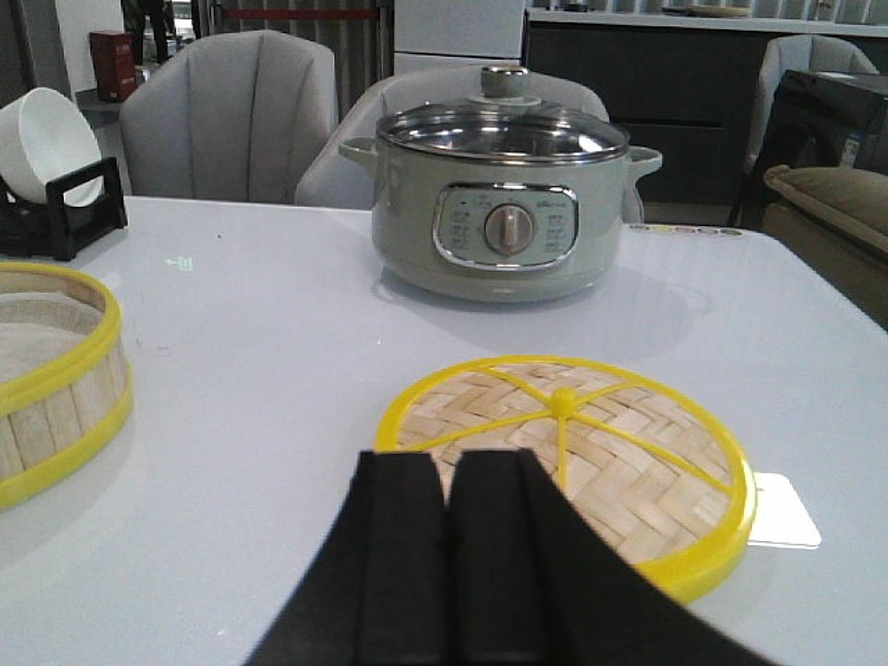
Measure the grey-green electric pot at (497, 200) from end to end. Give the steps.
Physical size ≈ 25.5 cm
Edge pixels: (378, 121), (610, 264)
Apparent size = √((610 - 378)² + (264 - 121)²) = 273 px
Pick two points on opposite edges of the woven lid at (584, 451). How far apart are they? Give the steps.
Physical size ≈ 21.3 cm
Edge pixels: (426, 377), (749, 528)
Apparent size = √((749 - 426)² + (528 - 377)²) = 357 px
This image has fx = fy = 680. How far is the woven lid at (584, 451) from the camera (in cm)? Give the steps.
Distance from the camera = focal length · physical size / apparent size = 680 · 21.3 / 357 = 40.6 cm
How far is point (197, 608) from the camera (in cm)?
31.4
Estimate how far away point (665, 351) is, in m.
0.563
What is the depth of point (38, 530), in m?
0.354
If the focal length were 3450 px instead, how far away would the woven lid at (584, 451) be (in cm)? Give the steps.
Distance from the camera = focal length · physical size / apparent size = 3450 · 21.3 / 357 = 205.8 cm
